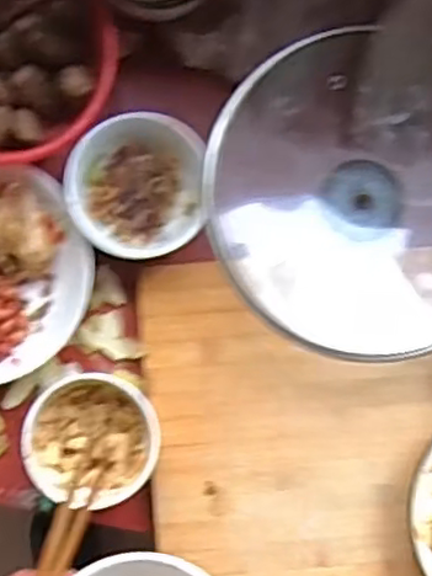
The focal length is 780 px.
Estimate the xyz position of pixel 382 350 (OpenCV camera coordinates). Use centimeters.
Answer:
(12.9, 5.2, 63.0)

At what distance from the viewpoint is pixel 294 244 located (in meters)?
0.651

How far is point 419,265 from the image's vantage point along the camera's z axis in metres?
0.661

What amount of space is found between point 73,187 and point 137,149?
0.066 m

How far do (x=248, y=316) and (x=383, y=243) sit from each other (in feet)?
0.413

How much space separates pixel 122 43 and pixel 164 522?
41.0 cm

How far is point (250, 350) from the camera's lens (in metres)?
0.658

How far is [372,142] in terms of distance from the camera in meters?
0.706

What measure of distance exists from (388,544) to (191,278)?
0.282 metres

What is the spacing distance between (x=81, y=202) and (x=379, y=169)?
0.801ft

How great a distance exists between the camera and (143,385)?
658 mm

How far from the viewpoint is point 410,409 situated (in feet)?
2.219

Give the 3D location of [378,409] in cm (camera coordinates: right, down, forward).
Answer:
(13.7, 10.6, 67.6)

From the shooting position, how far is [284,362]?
0.663 metres

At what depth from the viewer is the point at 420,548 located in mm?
626

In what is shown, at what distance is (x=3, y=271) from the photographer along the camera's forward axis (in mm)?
632

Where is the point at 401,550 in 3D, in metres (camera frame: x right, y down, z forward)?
(0.157, 0.226, 0.661)

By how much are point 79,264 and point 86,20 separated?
20.0 centimetres
